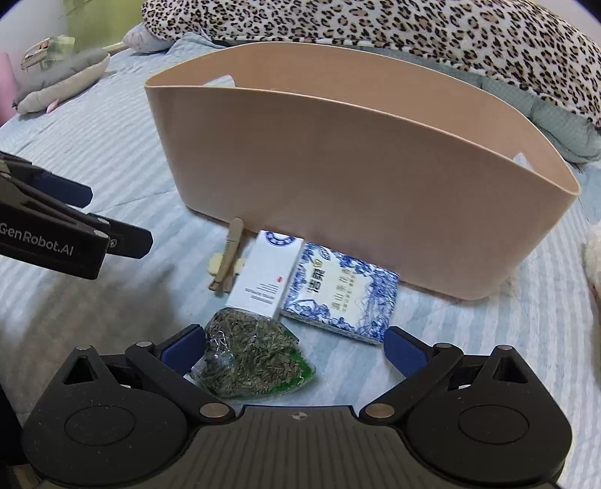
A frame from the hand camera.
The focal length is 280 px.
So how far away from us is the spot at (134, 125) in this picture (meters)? Somewhere near 0.315 meters.
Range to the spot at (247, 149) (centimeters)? Approximately 14.3 centimeters.
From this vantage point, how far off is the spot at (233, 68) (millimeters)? Somewhere near 235 millimeters.
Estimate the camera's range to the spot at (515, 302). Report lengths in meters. The spot at (515, 302) sits about 0.187 meters away.
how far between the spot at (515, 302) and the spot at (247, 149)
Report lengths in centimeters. It's about 23.8 centimeters.
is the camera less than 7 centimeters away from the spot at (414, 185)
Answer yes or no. No
